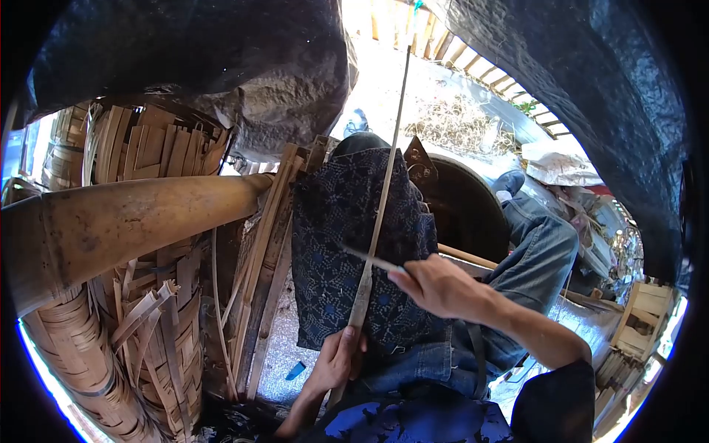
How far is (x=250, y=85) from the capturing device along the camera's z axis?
0.510 meters

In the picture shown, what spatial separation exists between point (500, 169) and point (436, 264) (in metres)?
0.894

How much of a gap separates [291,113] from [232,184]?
33.7 cm

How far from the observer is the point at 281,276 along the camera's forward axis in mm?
458

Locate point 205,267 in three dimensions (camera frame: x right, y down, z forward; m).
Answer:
(-0.385, 0.147, 0.503)

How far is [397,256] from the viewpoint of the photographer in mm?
328

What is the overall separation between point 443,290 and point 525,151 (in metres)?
0.981

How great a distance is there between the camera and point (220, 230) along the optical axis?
0.491m

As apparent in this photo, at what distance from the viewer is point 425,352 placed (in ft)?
0.928

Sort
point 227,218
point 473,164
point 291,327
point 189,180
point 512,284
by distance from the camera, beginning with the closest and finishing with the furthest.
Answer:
1. point 189,180
2. point 227,218
3. point 512,284
4. point 291,327
5. point 473,164

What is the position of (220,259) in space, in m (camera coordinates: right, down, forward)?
(-0.331, 0.120, 0.501)

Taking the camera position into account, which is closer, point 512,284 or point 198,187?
point 198,187

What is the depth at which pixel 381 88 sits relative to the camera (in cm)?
94.8

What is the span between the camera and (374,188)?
34.2 centimetres

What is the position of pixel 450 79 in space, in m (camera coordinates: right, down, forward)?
(0.465, -0.620, 0.848)

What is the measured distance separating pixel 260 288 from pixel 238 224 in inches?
6.28

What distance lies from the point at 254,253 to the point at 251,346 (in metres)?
0.290

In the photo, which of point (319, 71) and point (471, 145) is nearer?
point (319, 71)

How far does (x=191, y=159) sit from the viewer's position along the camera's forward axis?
0.280 metres

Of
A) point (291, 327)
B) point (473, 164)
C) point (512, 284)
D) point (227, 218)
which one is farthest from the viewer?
point (473, 164)

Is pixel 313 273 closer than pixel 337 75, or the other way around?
pixel 313 273

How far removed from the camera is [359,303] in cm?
30.5

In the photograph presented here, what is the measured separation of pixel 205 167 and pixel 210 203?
0.388 feet
